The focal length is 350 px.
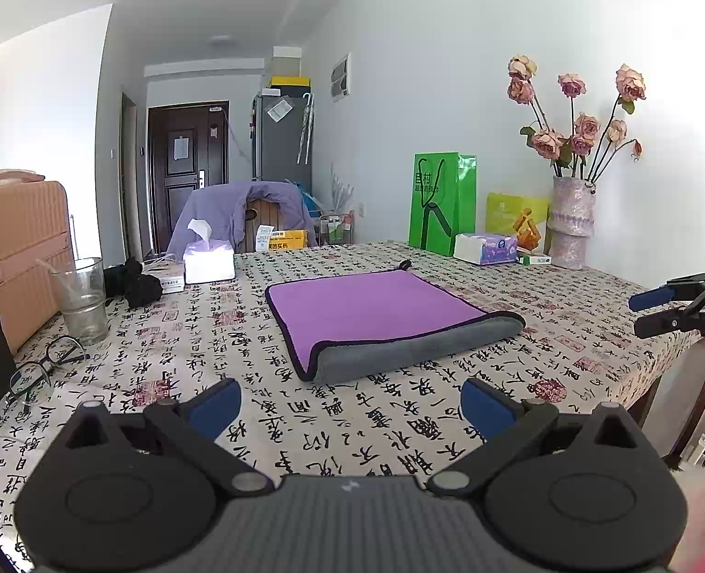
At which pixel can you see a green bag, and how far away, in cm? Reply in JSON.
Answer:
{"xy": [440, 203], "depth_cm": 85.4}

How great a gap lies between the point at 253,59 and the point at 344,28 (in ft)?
7.715

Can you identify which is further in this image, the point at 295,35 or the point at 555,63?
the point at 295,35

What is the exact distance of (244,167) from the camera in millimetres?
4549

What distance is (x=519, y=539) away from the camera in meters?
0.038

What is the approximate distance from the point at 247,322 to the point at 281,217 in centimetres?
86.3

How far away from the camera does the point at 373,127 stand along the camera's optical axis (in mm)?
1951

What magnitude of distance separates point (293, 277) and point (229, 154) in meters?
4.500

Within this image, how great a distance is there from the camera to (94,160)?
2.031 meters

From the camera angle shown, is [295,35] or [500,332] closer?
[500,332]

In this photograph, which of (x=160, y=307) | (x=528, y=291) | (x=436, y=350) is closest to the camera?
(x=436, y=350)

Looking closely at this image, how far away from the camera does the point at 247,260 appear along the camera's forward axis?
80.7 centimetres

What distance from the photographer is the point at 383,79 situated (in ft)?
5.729

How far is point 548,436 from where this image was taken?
78 millimetres

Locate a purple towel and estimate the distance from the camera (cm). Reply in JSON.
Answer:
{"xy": [372, 307], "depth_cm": 50.5}

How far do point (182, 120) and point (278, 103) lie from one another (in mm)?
2109

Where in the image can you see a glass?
(83, 303)

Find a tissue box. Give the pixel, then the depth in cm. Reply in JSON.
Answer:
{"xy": [209, 263], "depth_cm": 61.5}

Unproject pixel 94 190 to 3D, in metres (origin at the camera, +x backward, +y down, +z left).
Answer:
(-2.102, -0.782, 2.048)

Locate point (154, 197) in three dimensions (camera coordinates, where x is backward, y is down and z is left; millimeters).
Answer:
(-4164, -1271, 2772)

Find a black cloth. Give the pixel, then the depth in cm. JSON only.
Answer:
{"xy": [136, 284], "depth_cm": 49.1}

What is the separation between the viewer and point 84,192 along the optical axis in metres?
2.064
